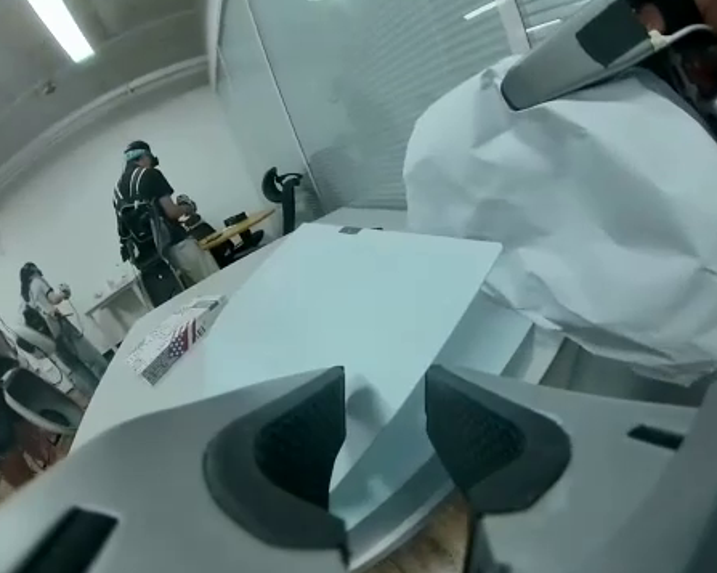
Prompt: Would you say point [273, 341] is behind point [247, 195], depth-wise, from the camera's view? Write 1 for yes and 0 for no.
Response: 0

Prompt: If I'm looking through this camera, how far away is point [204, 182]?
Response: approx. 268.2 centimeters

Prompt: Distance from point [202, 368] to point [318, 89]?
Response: approx. 92.5 centimeters

